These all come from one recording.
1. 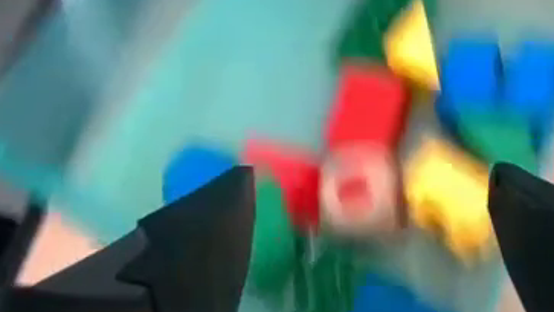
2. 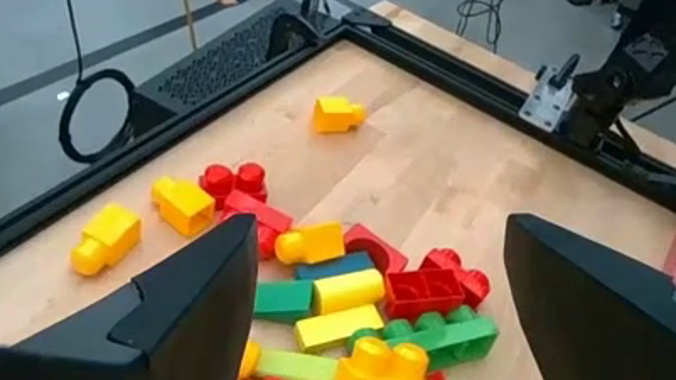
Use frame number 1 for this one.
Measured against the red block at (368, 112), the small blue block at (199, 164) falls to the left in the image.
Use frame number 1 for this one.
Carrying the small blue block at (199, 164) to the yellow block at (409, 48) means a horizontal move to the right in the frame.
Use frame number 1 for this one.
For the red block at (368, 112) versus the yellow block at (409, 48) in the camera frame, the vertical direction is down.
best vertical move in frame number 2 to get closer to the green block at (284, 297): down
